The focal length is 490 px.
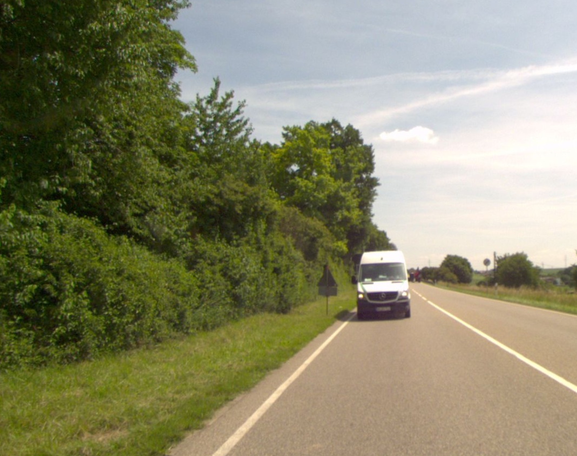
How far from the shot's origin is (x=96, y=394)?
731cm

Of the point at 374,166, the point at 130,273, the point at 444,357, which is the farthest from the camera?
the point at 374,166

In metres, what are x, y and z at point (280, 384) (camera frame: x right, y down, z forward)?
(-0.08, 2.49, 7.83)

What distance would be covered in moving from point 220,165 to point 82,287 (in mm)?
10506

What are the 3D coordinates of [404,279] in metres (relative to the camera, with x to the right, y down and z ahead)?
(4.83, 2.07, 19.70)

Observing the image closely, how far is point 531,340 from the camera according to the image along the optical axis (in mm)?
11111

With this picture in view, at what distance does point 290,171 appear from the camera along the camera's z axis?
2120 inches

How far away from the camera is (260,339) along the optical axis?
13.4 metres

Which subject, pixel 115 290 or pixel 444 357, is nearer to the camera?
pixel 444 357

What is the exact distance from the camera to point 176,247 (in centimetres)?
1539

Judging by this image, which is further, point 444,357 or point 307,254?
point 307,254

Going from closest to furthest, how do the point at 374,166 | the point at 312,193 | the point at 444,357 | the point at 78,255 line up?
the point at 444,357 → the point at 78,255 → the point at 312,193 → the point at 374,166

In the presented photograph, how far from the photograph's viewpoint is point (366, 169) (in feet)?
184

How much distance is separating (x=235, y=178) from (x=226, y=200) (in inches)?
58.0

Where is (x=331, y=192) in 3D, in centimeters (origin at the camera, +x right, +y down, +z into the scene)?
(421, -319, 4514)

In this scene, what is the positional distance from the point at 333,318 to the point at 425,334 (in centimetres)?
599

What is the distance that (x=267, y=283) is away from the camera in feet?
65.5

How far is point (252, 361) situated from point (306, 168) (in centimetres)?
4041

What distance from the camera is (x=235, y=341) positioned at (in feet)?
42.1

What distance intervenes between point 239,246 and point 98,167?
5.39m

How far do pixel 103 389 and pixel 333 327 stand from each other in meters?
9.22

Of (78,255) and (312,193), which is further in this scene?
(312,193)

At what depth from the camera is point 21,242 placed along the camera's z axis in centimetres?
972
